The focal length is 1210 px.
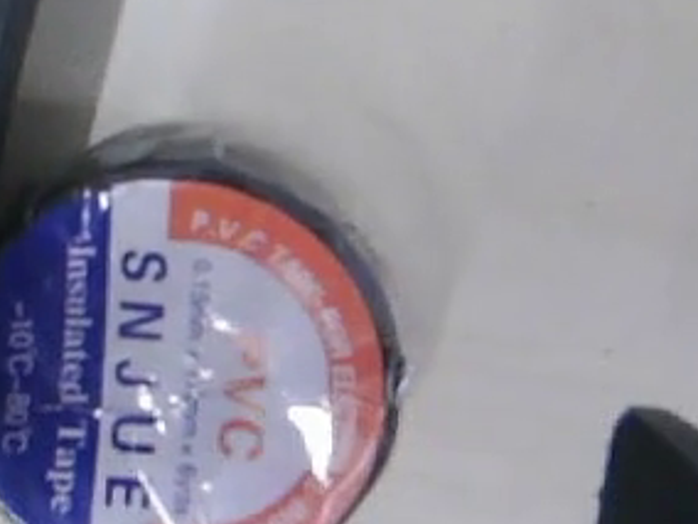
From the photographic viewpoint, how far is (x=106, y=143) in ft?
0.468

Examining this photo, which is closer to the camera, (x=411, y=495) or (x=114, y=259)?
(x=114, y=259)

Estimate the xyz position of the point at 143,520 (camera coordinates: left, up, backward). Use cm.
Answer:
(2.4, -3.0, -14.1)

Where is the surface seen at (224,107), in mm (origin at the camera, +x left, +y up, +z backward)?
(15, 19, -145)

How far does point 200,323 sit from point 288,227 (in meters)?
0.016

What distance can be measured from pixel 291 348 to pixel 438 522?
0.039 metres

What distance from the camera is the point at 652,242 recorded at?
152 mm

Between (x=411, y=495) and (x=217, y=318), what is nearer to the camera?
(x=217, y=318)

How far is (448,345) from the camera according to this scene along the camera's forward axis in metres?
0.155

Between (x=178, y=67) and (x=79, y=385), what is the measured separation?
3.9 cm

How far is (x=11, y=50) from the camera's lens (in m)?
0.124

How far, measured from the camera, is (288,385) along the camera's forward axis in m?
0.138

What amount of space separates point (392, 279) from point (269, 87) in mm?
28

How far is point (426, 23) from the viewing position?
143 mm

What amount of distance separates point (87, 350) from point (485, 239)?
50 mm

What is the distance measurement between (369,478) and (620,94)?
0.177 feet

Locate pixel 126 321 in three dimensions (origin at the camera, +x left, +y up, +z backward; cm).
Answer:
(2.5, -0.7, -13.7)

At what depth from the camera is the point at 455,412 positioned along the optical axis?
0.516 ft

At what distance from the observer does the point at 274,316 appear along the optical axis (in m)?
0.136

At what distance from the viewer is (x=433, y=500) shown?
160 millimetres
